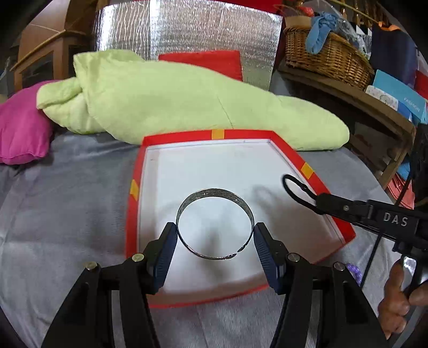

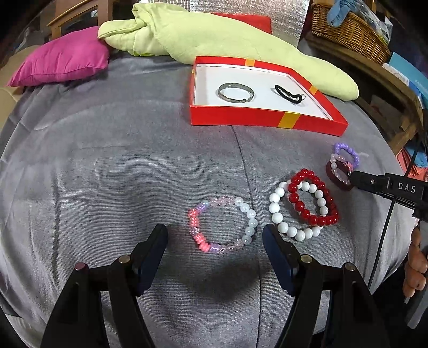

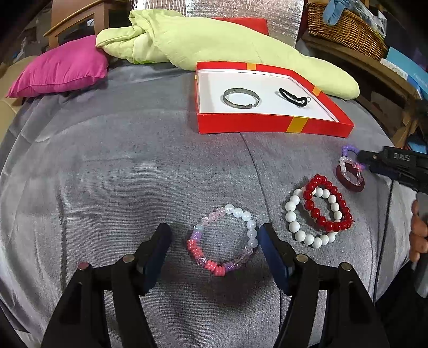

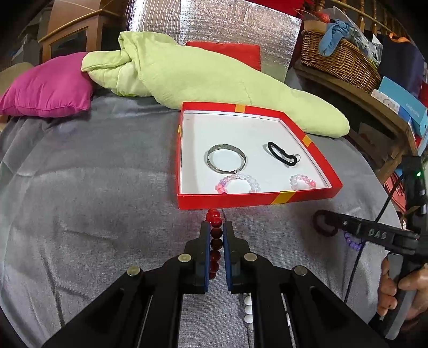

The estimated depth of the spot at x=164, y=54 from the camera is 28.4 cm.
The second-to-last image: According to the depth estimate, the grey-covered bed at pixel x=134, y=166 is 15.5 cm from the camera.
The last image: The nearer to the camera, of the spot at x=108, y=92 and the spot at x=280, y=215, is the spot at x=280, y=215.
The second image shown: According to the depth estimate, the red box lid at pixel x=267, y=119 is 19.9 cm from the camera.
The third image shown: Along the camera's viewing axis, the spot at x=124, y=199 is 13.3 cm out.
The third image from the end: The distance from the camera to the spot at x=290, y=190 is 13.7 cm.
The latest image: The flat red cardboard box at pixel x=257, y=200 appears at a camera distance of 19.5 cm.
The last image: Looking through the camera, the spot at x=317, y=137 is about 43.7 cm away.
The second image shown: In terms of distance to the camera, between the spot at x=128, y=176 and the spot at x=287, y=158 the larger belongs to the spot at x=287, y=158.
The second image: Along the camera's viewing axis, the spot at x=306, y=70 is 33.3 cm out.
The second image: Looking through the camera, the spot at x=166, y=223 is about 12.4 cm away.
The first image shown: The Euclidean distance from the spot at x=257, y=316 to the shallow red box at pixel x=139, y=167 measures 23.7 cm.
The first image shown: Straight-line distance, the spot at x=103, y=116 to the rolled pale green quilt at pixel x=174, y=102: 13.1 cm.
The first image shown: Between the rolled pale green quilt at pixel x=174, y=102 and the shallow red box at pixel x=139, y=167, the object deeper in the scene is the rolled pale green quilt.
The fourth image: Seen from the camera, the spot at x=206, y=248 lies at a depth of 8.8 cm.
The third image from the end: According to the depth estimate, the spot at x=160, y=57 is 34.5 cm from the camera.
